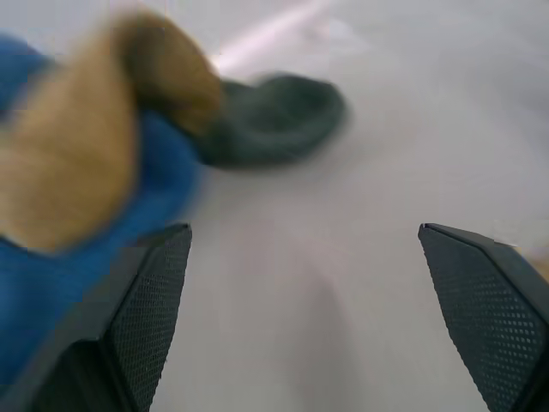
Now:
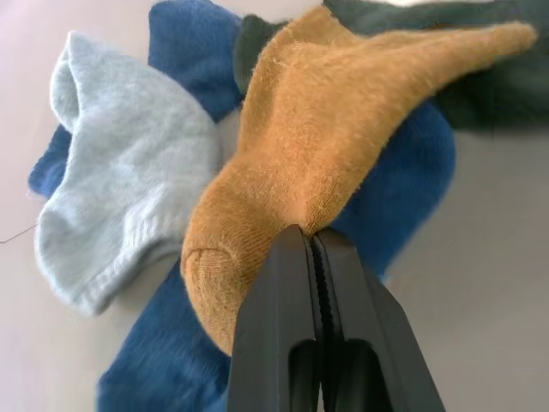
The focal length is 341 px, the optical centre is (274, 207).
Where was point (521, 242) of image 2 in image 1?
[233, 243]
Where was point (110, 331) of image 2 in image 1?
out of view
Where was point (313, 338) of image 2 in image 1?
on the gripper
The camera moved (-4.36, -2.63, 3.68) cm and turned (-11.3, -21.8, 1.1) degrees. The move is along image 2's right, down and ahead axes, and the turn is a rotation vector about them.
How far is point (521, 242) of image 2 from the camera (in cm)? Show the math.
Same point in image 1: (233, 243)
Lens distortion: small
With the camera's turn undone = (233, 243) rotated by (11.3, 21.8, -1.1) degrees = (365, 174)
Parallax in x = 365 - 521 = -156 px
Pixels from centre = 365 - 274 = 91 px
Depth = (focal length * move right - pixels from centre * move ahead) / parallax = (341 * (-4.36) - 91 * 3.68) / (-156) = (-1486.76 - 334.88) / (-156) = -1821.64 / (-156) = 11.7 cm
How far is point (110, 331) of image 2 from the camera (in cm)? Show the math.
Same point in image 1: out of view, so can't triangulate
Depth ≈ 15.2 cm
